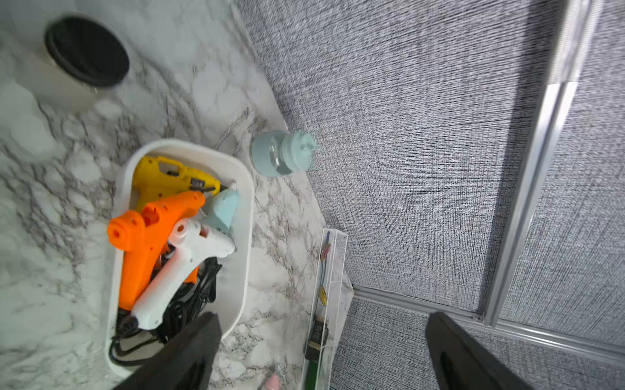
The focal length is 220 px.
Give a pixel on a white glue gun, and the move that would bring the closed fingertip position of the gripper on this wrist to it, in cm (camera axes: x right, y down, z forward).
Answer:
(189, 256), offset (-14.5, 1.0, 14.8)

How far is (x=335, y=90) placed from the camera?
1.516 ft

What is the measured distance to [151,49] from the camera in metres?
0.279

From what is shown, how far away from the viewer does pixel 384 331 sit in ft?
2.632

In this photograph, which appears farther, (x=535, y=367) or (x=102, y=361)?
(x=535, y=367)

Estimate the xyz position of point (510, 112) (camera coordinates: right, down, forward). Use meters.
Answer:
(0.325, -0.139, 0.373)

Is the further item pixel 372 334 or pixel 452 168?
pixel 372 334

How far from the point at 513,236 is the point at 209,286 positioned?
0.595m

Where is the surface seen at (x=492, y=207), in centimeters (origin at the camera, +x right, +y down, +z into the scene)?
(38.5, 1.8, 48.9)

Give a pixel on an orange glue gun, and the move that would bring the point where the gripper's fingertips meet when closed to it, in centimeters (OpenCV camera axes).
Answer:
[145,237], offset (-16.5, -1.7, 11.1)

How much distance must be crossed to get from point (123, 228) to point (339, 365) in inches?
32.51

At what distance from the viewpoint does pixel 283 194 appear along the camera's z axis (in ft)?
1.677

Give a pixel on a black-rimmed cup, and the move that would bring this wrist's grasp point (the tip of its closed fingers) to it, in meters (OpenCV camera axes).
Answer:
[86,50], offset (-0.169, -0.152, 0.063)

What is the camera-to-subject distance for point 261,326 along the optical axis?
0.462 meters

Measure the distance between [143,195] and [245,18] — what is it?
0.351m

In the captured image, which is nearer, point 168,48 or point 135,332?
point 135,332

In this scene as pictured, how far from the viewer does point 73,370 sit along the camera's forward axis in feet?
0.749

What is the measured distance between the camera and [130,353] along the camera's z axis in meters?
0.238

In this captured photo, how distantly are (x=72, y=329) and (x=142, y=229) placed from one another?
5.62 inches

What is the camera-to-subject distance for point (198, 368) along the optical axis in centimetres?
8.8
